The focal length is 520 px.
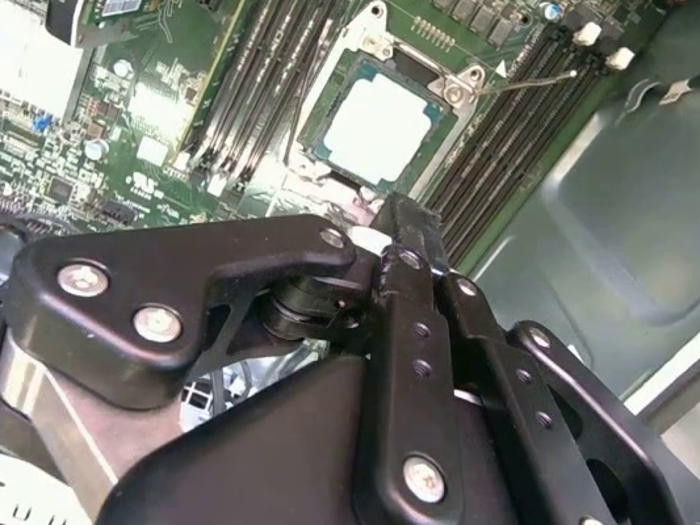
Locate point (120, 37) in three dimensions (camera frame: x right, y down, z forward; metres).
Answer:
(-0.098, -0.097, 0.223)

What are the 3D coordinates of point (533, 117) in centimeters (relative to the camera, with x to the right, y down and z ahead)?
(9.4, -7.4, 26.0)

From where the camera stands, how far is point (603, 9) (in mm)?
236

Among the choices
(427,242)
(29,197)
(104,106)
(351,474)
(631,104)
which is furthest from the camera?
(29,197)

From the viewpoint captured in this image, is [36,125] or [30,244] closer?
[30,244]

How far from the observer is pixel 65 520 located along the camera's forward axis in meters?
0.292

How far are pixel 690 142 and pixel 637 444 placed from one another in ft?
0.492

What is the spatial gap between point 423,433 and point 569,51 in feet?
0.761

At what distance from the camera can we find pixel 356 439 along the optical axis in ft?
0.238

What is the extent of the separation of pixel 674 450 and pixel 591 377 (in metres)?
0.278

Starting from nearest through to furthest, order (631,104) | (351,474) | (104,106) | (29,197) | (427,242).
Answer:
(351,474), (427,242), (631,104), (104,106), (29,197)

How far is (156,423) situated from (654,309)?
16.6cm

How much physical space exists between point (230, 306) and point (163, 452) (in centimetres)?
3.9

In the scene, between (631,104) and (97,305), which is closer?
(97,305)

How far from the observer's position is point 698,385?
0.150 metres

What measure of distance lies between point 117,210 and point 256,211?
0.076 meters

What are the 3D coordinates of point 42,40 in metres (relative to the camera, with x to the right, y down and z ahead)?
(-0.142, -0.103, 0.241)

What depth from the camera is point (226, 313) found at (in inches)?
3.86

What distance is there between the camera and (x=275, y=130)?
26.6cm

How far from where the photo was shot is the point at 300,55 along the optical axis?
0.247 m

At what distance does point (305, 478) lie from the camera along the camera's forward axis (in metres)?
0.064

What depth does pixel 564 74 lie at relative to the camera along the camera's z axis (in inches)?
9.79

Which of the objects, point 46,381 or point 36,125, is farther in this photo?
point 36,125
